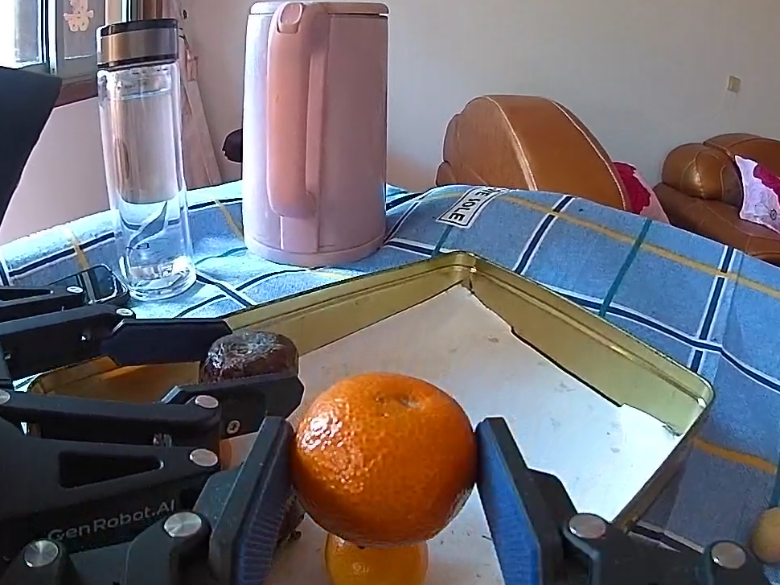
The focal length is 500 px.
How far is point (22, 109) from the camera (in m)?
0.06
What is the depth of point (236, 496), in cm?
8.4
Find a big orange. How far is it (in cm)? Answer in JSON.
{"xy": [383, 457], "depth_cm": 10.0}
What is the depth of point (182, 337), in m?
0.18
